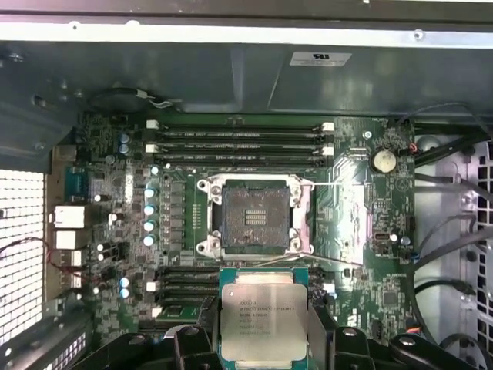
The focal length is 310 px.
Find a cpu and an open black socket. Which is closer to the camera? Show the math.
Cpu: at (263, 320), depth ≈ 15.0 cm
Open black socket: at (251, 216), depth ≈ 26.8 cm
Compare the depths: 15.0 < 26.8
Answer: cpu
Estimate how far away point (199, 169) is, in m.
0.270
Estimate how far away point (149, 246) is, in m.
0.267
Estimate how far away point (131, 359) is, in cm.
9.3
